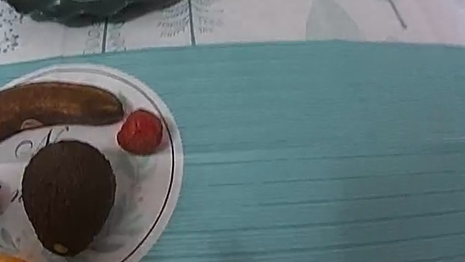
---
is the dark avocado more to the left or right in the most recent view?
left

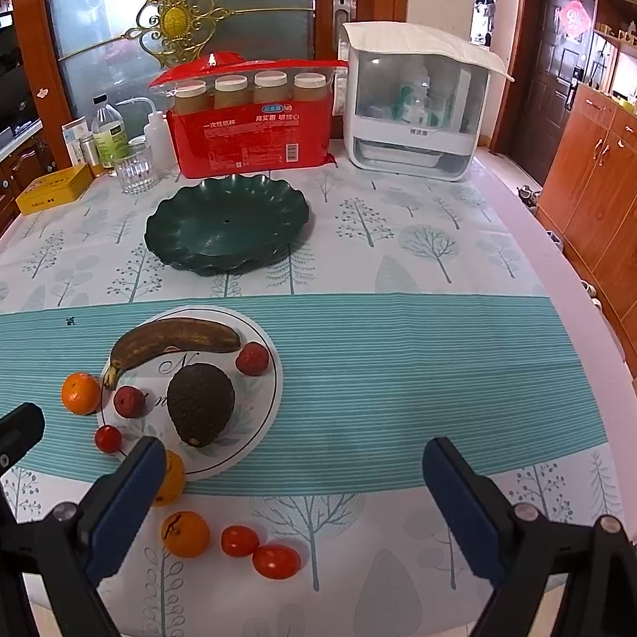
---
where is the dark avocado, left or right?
left

